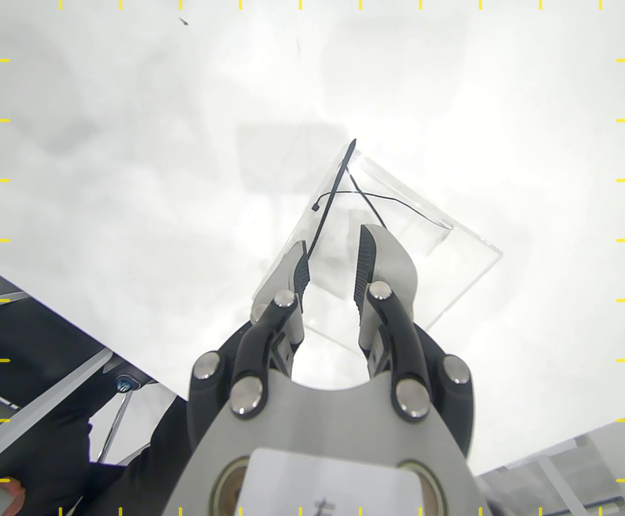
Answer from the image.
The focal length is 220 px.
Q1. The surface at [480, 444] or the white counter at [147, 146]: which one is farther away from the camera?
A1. The surface at [480, 444].

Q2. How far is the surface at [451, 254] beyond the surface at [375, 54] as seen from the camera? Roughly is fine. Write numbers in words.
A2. Four centimetres.

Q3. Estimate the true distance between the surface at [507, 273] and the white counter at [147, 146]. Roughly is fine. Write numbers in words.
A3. Twenty-five centimetres.

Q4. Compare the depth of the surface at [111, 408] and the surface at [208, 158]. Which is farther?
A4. The surface at [111, 408].

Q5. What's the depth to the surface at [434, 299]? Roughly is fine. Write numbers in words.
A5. Sixteen centimetres.

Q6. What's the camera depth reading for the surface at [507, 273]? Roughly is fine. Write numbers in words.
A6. Fifteen centimetres.

